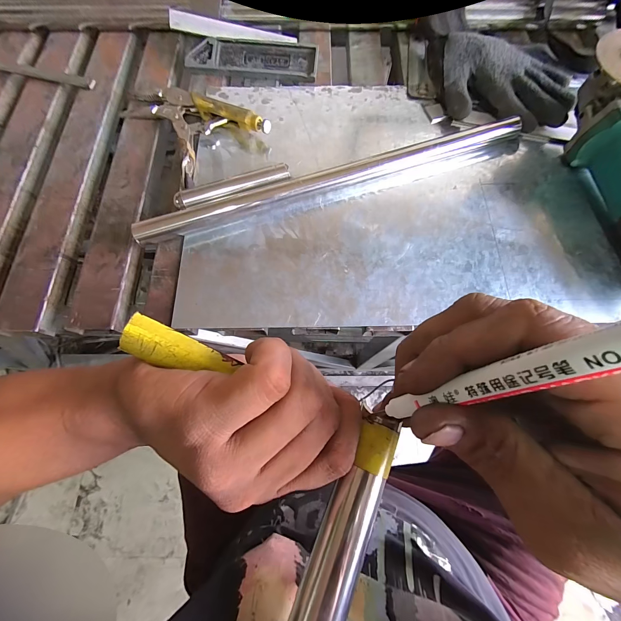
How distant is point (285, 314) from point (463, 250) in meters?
0.208

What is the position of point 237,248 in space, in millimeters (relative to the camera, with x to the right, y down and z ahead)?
(-80, -68, 310)

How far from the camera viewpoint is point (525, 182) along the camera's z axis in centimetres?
34.0

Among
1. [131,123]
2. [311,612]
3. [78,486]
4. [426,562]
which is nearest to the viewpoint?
[311,612]

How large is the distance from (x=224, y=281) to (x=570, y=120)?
1.502 ft

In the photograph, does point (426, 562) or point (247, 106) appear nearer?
point (426, 562)

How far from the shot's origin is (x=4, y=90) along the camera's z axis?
0.383 metres

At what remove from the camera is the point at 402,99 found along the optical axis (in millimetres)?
381

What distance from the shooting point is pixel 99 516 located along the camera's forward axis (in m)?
0.961

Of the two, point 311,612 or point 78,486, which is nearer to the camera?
point 311,612

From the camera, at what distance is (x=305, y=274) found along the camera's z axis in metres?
0.300

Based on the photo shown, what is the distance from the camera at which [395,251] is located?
0.309 m

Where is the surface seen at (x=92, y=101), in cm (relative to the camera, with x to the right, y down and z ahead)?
(-29.0, -27.8, 37.5)

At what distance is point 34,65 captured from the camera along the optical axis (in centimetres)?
39.7

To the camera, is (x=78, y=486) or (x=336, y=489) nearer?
(x=336, y=489)

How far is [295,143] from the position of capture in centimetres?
35.5

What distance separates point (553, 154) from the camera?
358mm

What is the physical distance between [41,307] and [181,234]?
0.158 metres

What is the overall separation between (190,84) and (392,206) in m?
0.332

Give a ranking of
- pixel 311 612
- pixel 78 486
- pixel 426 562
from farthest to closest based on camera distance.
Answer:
1. pixel 78 486
2. pixel 426 562
3. pixel 311 612

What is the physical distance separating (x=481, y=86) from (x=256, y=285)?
1.264 ft

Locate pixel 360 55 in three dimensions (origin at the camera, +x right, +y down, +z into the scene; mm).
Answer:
(73, -372, 411)

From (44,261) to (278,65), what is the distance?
1.260ft
